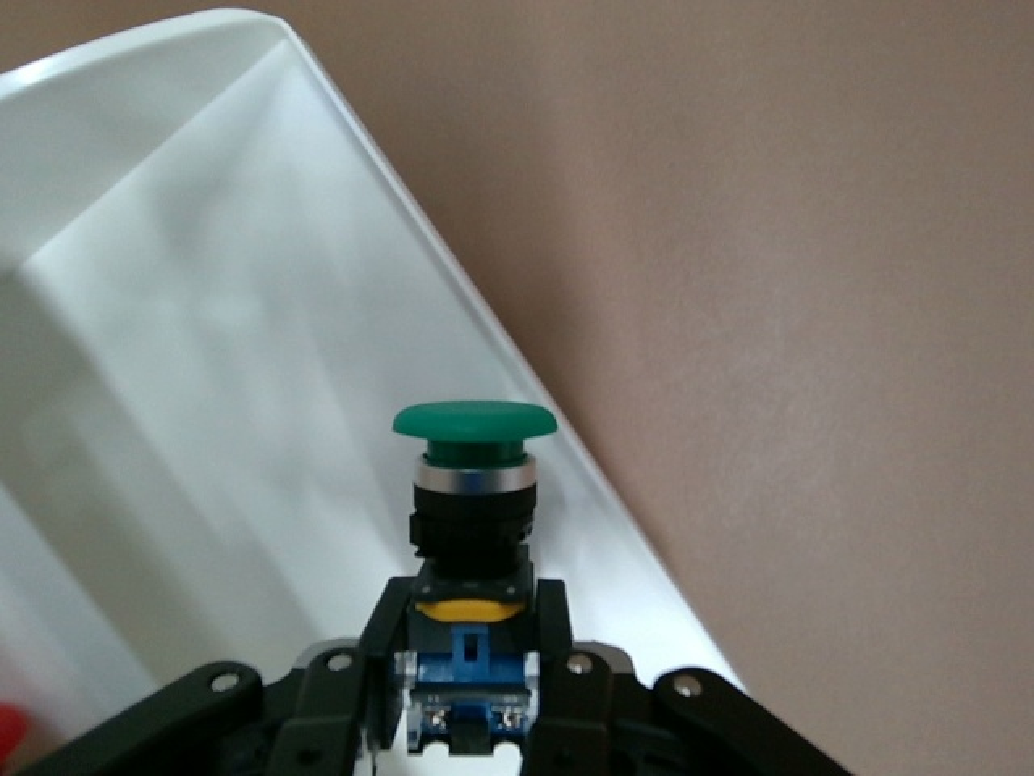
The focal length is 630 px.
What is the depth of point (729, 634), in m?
0.266
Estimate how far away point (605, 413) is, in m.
0.258
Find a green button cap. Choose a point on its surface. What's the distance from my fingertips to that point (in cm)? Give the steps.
Where the fingertips would meet: pixel (480, 618), depth ≈ 16.4 cm
Green button cap: pixel (472, 435), depth ≈ 13.2 cm
Forward = object depth - fingertip depth = 13.2 - 16.4 = -3.2 cm
Right of the fingertips ≈ 0.1 cm
Down from the fingertips ≈ -5.0 cm
Straight-line distance = √(forward² + right² + down²) = √((-3.2)² + 0.1² + (-5.0)²) = 5.9 cm
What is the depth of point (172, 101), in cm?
15.9
